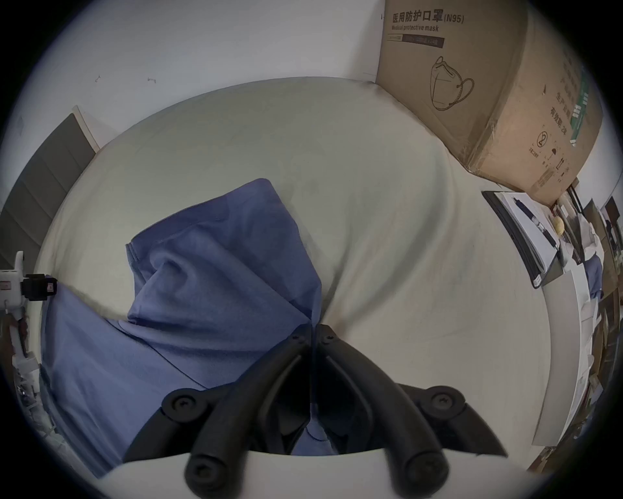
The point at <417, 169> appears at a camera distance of 195 mm.
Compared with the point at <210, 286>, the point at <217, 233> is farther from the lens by 25 mm.
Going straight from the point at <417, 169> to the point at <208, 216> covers 243 mm.
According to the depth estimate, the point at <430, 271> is 130 mm from the camera.
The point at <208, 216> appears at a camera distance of 151 mm.
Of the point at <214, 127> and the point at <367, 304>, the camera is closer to the point at <367, 304>.
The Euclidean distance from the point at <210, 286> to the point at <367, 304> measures 111 mm.
